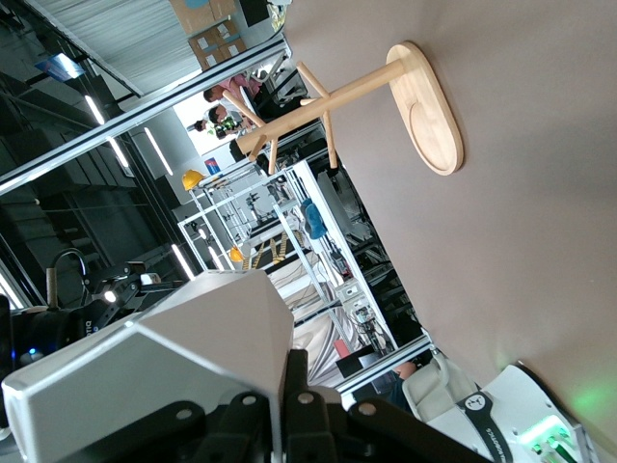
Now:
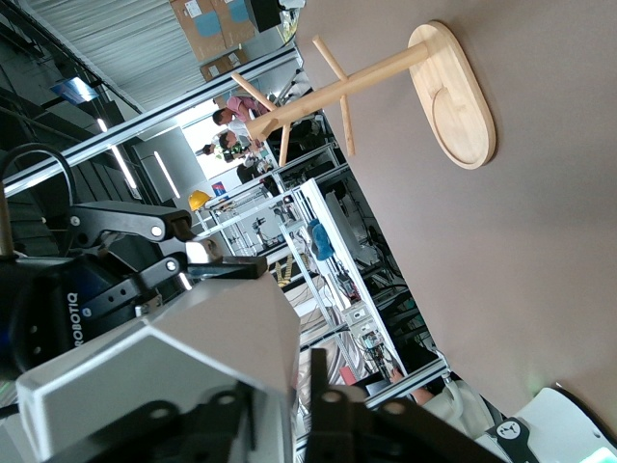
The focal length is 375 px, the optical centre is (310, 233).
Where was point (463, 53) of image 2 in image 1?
[433, 75]
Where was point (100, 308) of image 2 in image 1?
hidden
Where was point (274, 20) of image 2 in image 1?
[262, 14]
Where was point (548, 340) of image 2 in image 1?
[511, 325]
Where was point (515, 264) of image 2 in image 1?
[483, 259]
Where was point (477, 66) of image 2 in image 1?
[446, 87]
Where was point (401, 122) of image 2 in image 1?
[383, 123]
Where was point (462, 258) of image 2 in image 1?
[439, 249]
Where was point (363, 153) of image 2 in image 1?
[351, 146]
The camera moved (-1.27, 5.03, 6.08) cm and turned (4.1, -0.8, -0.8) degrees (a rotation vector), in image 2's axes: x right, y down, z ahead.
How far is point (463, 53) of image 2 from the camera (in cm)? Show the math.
In image 1: (433, 75)
Lens distortion: small
Without the rotation = (433, 75) rotated by (-4.1, 0.8, 0.8) degrees = (437, 107)
Parallax in y = 107 - 53 = 54 px
Pixels from centre = 107 - 233 = -126 px
Depth = (focal length × move down - pixels from centre × move ahead) / parallax = (375 × 5.03 - (-126) × 6.08) / 54 = (1886.25 - (-766.08)) / 54 = 2652.33 / 54 = 49.1 cm
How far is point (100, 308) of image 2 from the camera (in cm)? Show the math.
In image 1: hidden, so can't triangulate
Estimated depth ≈ 22.1 cm
